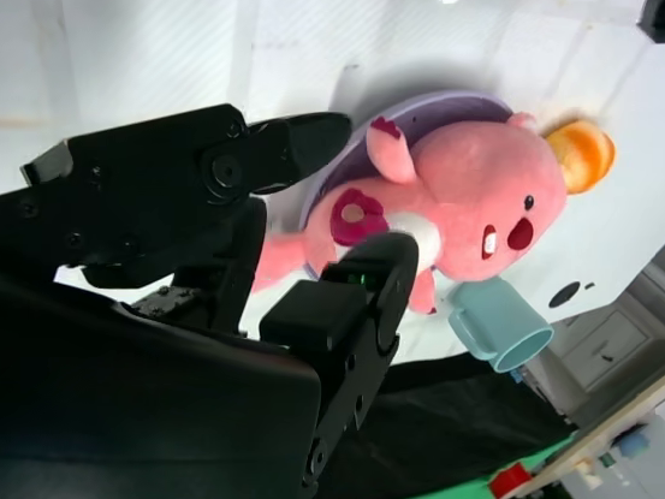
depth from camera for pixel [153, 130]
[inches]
I'd say 3 in.
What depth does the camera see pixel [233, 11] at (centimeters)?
It's 25 cm away.
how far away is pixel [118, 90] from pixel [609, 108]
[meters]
Estimated: 0.42 m.
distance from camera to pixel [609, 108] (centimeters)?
Close to 44 cm.
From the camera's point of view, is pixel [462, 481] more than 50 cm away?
Yes
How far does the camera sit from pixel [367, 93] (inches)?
Roughly 12 in from the viewpoint.
